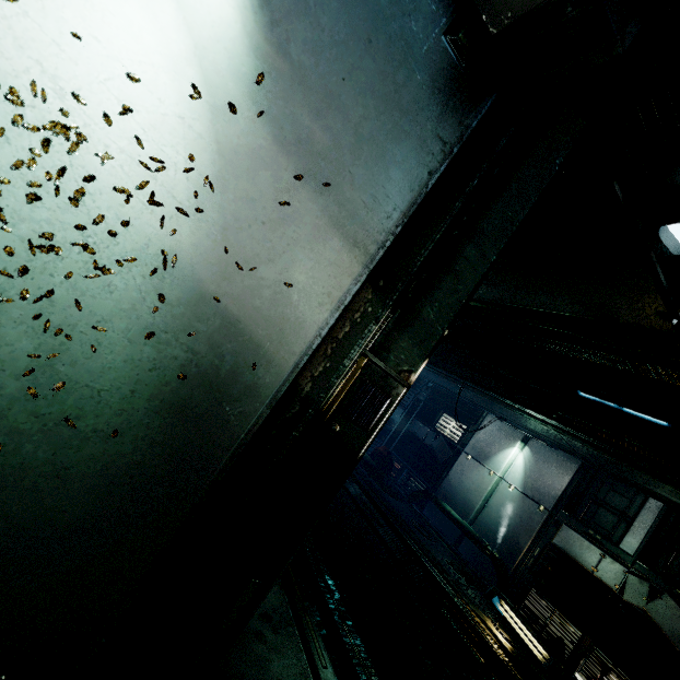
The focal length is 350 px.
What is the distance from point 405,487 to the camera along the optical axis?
45.7ft

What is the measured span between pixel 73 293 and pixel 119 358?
0.69ft

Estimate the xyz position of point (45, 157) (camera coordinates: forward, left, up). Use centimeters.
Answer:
(86, 72, 45)

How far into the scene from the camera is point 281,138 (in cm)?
107

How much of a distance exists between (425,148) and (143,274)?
1.06 meters

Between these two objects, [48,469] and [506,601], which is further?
[506,601]

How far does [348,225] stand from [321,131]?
0.30 metres

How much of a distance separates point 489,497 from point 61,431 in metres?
12.6

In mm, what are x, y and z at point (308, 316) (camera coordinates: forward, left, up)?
(1247, 110, 84)

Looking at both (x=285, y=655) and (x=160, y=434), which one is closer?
(x=160, y=434)

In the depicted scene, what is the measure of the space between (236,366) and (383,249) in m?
0.68

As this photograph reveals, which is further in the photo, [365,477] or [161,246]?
[365,477]

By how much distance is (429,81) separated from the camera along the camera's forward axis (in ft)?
4.04

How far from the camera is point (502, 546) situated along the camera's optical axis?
1021 centimetres

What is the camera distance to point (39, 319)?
3.06 ft

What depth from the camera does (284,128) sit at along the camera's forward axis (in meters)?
1.07

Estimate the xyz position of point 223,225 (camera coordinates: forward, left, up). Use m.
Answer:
(1.06, 0.35, 0.35)

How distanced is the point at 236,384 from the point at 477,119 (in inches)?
53.1

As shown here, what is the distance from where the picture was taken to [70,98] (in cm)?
86

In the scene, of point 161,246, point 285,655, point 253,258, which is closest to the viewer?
point 161,246

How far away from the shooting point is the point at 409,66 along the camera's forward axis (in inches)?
46.8

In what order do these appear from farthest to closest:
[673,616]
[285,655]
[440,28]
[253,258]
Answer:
[673,616]
[285,655]
[440,28]
[253,258]

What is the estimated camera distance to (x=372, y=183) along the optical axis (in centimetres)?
123
